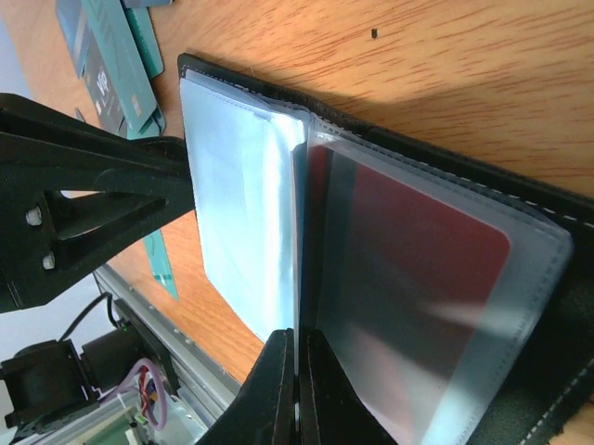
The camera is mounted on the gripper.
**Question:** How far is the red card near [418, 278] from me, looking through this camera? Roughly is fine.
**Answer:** 0.08m

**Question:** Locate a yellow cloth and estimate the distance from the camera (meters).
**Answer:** No yellow cloth visible

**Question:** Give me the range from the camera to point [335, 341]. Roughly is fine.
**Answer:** 0.12m

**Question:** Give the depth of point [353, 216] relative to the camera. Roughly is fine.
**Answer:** 0.09m

